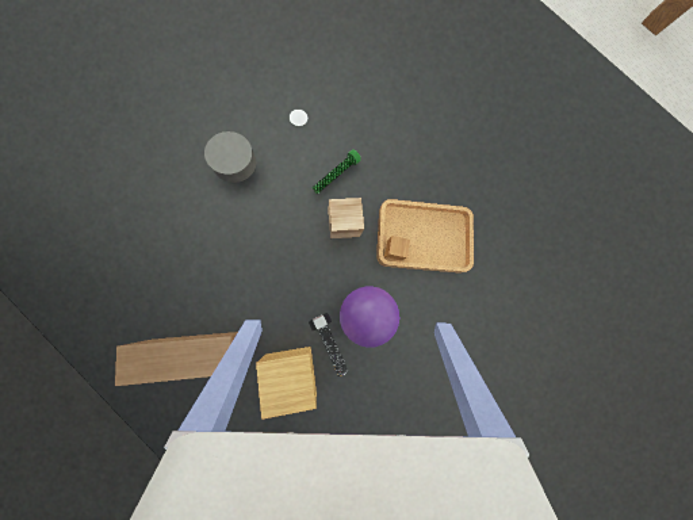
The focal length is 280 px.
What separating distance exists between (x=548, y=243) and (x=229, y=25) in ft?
1.511

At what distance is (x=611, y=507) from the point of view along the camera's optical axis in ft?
0.943

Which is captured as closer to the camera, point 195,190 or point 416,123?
point 195,190

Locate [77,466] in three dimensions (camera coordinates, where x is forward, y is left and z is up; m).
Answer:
(0.430, 0.412, -0.317)

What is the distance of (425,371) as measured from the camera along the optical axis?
0.957ft

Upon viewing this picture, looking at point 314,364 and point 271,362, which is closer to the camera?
point 271,362

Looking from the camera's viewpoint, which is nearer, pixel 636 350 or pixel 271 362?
pixel 271 362

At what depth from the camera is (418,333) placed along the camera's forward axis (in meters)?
0.298

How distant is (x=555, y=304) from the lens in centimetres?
31.8

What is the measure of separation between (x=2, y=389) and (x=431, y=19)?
0.825m

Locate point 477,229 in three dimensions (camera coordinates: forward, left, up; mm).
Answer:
(324, -151, 35)

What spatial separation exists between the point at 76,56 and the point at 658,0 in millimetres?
2705

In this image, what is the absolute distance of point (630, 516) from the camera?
288 mm

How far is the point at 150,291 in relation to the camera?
10.97 inches

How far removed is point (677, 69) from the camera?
150.3cm

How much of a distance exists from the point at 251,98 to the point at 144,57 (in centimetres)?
12.8

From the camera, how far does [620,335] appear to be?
319 millimetres
